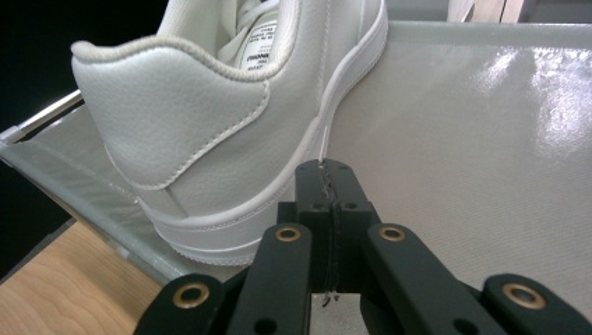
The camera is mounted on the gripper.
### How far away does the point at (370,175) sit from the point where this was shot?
16.4 cm.

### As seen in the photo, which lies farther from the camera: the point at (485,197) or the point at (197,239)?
The point at (485,197).

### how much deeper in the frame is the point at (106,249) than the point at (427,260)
34.0 cm.

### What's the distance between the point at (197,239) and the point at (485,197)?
12.9 cm.

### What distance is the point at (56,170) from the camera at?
21.7 cm.

